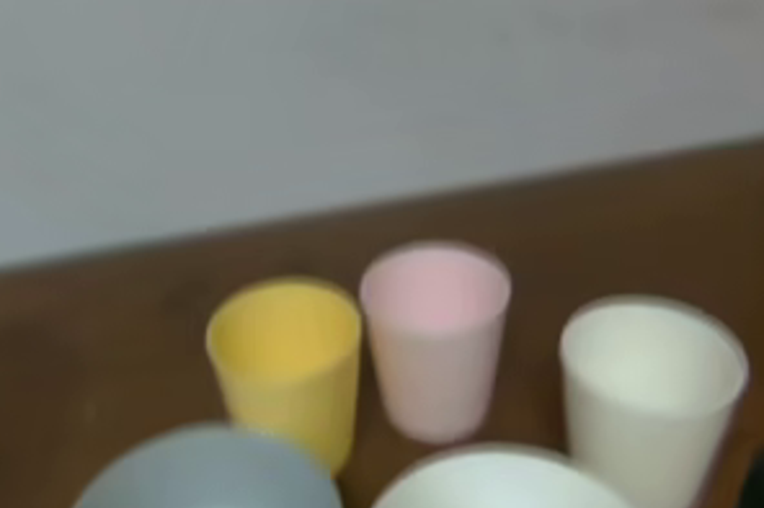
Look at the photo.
**Can you estimate how wide the yellow cup seen at [282, 339] actually is? Roughly is fine. Tell me briefly.**
It measures about 0.07 m.

**What's the distance from my viewpoint to the yellow cup seen at [282, 339]? Roughly is fine. Tell me briefly.**
0.44 m or so.

**Could you tell me the width of the pink cup seen at [437, 287]? Roughly is fine. Tell me briefly.**
Maybe 0.06 m.

**how big is the pink cup seen at [437, 287] lengthwise
Roughly is fine. Tell me briefly.**
Around 0.11 m, longest side.

**Give the depth of the pink cup seen at [437, 287] relative to the camera. Roughly is fine. Tell me briefly.**
Estimated at 0.46 m.

